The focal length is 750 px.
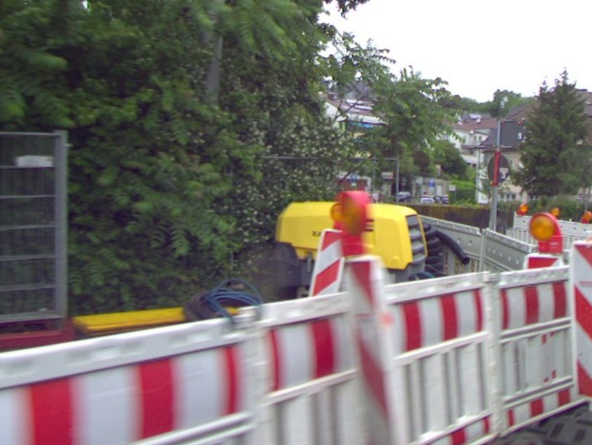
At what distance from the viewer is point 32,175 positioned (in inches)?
317

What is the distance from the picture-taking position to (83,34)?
7493 mm

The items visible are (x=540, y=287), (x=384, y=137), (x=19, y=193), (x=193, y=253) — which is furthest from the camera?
(x=384, y=137)

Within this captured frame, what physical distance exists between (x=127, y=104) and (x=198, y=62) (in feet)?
3.41

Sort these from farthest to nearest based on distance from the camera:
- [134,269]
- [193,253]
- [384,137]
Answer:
[384,137] → [193,253] → [134,269]

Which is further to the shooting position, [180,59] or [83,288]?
[180,59]

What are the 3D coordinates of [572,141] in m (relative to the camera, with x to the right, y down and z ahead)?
(21.30, -6.02, 58.21)

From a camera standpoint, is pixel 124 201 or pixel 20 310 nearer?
pixel 20 310

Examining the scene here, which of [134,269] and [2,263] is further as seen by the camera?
[134,269]

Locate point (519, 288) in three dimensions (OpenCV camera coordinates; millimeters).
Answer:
(1471, 416, 5009)

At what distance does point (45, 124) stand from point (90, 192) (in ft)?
3.06

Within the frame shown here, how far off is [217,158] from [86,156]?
1754mm

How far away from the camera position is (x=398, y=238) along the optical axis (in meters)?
9.44

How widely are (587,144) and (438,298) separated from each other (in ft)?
174

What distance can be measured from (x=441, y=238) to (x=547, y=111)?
50907 mm

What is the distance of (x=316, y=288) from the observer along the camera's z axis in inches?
327

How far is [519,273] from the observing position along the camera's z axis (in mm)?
5006

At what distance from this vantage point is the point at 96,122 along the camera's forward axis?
8634mm

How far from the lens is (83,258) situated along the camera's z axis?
8435 mm

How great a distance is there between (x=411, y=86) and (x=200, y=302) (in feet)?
16.6

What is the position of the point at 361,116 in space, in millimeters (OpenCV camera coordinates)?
(1000, -1555, 11444)

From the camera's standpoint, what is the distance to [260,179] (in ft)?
34.9

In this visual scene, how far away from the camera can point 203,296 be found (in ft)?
27.0
